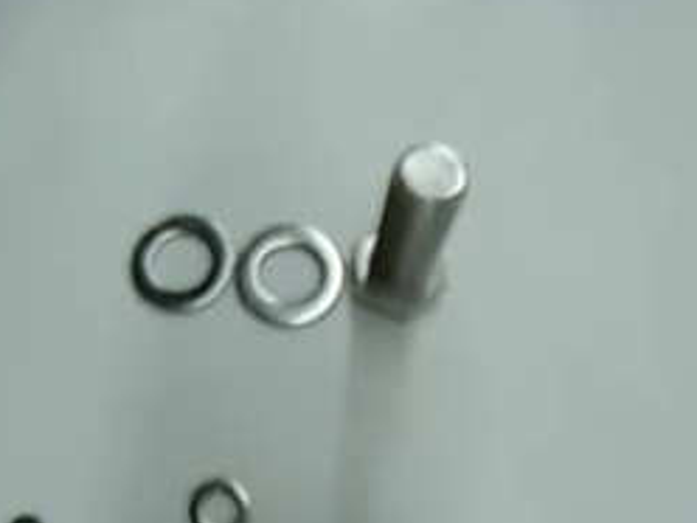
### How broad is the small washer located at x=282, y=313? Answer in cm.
3.5 cm

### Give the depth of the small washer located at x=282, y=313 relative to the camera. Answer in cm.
19.2 cm

